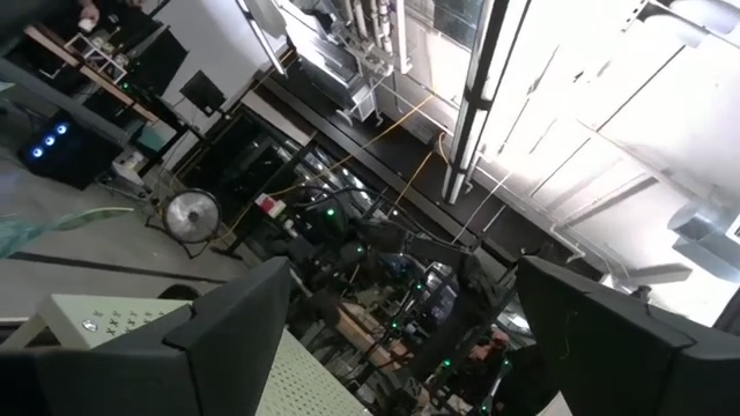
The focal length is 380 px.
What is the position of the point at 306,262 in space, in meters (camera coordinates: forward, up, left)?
(0.635, -0.087, 0.111)

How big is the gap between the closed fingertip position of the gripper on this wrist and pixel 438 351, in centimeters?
67.5

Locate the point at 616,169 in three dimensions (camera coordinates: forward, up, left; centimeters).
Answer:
(303.0, 34.7, -199.7)

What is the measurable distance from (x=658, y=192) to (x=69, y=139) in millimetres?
4745

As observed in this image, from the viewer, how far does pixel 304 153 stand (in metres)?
5.329

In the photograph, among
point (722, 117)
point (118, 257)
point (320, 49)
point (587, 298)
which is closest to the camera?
point (587, 298)

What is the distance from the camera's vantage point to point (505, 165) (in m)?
4.143

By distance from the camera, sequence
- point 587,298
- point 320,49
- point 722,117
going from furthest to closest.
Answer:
point 320,49, point 722,117, point 587,298

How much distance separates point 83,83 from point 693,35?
419.7 centimetres

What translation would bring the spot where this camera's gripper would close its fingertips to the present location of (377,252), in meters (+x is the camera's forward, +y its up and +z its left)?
(0.564, -0.054, 0.001)

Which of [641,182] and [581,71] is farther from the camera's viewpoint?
[641,182]

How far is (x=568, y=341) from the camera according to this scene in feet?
0.274

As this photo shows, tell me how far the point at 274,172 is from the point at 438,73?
2.659 m

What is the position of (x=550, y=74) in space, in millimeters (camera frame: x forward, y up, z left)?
(2498, 923, -1200)

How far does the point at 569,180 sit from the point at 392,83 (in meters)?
2.297

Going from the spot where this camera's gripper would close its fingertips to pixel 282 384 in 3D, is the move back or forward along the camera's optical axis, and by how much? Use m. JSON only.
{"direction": "forward", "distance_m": 0.243}

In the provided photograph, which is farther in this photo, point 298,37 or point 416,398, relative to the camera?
point 298,37

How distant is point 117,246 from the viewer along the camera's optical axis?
9.533ft

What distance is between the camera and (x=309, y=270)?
0.631 metres

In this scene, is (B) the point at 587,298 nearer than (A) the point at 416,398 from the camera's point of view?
Yes

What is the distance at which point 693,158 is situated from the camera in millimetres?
2415

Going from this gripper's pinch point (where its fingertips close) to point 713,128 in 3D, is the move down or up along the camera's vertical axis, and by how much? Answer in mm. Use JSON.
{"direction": "up", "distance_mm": 500}

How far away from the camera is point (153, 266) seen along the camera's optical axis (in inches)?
121.72

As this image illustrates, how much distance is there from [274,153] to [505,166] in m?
3.101

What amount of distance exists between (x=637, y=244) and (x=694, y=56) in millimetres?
2282

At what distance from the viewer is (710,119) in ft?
6.935

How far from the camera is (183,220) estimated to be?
11.682ft
